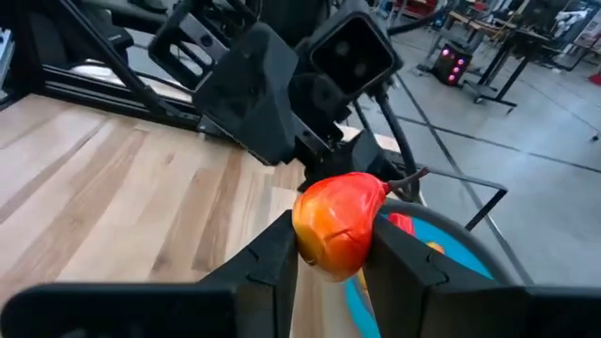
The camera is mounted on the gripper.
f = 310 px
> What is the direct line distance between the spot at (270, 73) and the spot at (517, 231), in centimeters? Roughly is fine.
260
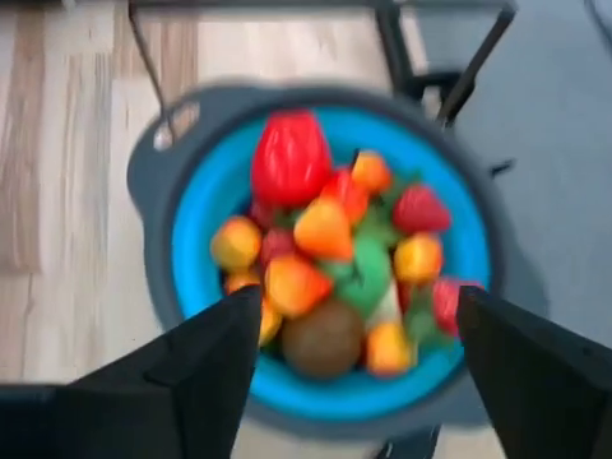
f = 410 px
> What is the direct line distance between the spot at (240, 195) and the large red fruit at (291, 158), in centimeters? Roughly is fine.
5
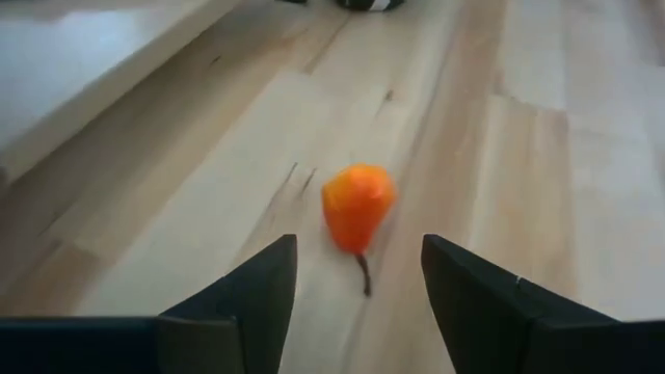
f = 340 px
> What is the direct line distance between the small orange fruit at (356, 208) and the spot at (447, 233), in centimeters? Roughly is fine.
5
